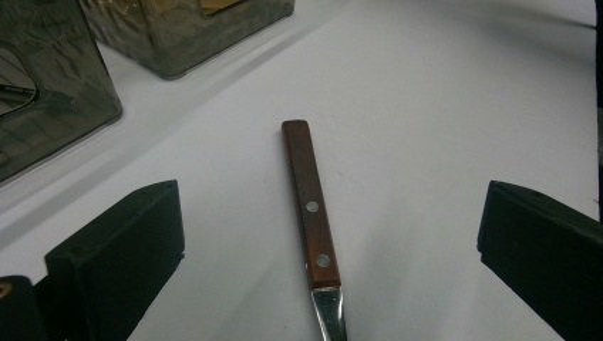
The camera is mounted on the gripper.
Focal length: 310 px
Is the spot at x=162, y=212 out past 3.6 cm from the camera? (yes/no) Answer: Yes
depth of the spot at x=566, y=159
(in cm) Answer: 19.9 cm
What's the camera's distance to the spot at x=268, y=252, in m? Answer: 0.140 m
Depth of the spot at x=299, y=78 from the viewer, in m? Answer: 0.225 m
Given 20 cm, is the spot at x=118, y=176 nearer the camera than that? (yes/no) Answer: Yes
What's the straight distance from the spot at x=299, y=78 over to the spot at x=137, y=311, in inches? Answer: 7.5 in
